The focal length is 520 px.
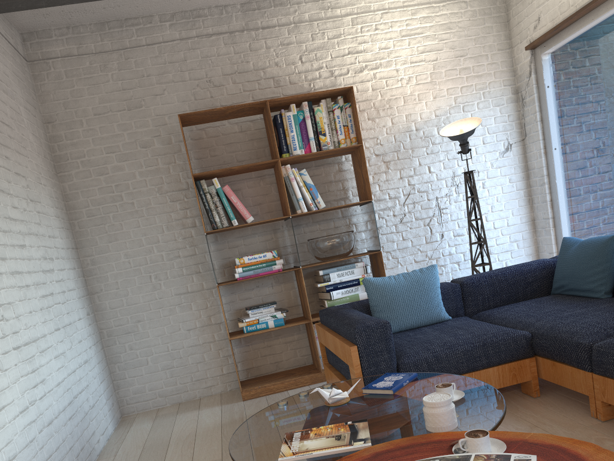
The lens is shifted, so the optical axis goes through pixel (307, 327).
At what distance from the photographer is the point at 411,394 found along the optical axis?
2189mm

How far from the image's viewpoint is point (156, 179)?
4176 millimetres

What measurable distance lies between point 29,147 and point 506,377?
3.38 meters

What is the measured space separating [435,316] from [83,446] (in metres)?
2.39

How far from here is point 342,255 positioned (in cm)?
416

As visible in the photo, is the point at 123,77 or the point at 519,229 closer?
the point at 123,77

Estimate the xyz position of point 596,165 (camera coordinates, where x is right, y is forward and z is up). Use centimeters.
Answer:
(221, 399, 124)

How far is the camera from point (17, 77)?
3.59 metres

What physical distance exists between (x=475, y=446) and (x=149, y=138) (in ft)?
12.0

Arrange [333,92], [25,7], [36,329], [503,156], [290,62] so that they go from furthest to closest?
[503,156], [290,62], [333,92], [25,7], [36,329]

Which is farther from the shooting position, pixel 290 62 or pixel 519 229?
pixel 519 229

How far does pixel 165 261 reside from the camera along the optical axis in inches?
168

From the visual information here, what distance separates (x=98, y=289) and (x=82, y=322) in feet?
1.58

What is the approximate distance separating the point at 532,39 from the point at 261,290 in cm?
300

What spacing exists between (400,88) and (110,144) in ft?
7.94

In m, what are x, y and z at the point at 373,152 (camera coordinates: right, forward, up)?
(0.56, 4.44, 1.49)

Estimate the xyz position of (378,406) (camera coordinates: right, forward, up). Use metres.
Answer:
(0.29, 2.12, -0.32)

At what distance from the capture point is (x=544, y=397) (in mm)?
2956

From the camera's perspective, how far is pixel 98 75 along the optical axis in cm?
401

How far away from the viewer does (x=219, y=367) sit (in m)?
4.45

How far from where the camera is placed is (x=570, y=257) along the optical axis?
348 cm

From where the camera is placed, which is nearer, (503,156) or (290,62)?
(290,62)

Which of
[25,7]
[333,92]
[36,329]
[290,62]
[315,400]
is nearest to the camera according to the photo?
[315,400]
